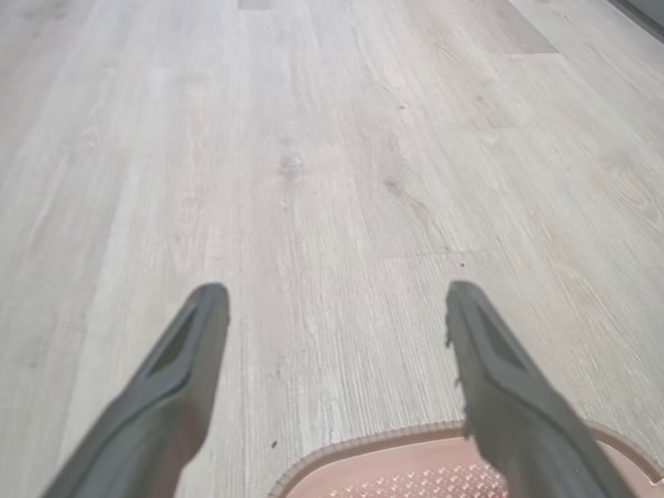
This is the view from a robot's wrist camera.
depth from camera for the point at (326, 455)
16.0 inches
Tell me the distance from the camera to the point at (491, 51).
49.8 inches
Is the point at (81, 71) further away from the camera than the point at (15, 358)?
Yes
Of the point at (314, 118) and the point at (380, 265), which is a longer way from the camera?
The point at (314, 118)
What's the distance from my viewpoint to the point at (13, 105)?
42.6 inches
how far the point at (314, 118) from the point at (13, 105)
23.5 inches
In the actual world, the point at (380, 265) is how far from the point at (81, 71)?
33.2 inches
